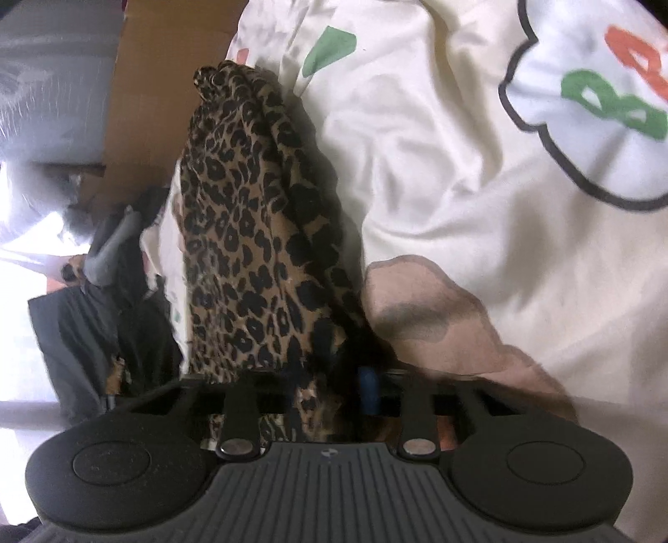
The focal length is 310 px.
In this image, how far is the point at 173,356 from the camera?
547 mm

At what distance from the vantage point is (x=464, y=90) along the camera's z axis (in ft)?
0.356

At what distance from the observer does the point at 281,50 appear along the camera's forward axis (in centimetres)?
23.1

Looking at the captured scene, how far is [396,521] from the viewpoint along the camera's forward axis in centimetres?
4.0

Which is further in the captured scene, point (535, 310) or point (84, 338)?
point (84, 338)

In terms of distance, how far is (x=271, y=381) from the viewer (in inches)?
3.70

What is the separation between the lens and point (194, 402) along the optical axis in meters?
0.071

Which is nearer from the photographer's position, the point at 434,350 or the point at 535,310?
the point at 535,310

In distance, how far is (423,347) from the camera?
5.09 inches

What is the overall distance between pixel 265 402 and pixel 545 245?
0.339 ft

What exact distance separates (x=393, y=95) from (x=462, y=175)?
0.061 metres

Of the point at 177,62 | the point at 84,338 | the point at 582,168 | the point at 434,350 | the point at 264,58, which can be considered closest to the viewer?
the point at 582,168

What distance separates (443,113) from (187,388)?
5.60 inches

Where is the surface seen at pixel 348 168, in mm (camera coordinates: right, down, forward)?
(10, -65, 168)

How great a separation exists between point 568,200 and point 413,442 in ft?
0.274

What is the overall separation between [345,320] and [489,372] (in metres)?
0.063

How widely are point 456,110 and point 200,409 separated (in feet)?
0.474

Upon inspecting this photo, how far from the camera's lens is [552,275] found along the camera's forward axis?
3.31 inches

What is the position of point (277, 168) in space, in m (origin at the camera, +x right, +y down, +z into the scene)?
(-0.035, -0.073, 0.187)

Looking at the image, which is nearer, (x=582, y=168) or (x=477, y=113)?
(x=582, y=168)

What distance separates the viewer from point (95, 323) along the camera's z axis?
77.0 centimetres

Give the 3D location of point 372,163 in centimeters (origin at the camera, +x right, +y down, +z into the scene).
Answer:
(2.2, -6.3, 15.4)

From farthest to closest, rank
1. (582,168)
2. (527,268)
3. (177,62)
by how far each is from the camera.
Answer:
(177,62)
(527,268)
(582,168)
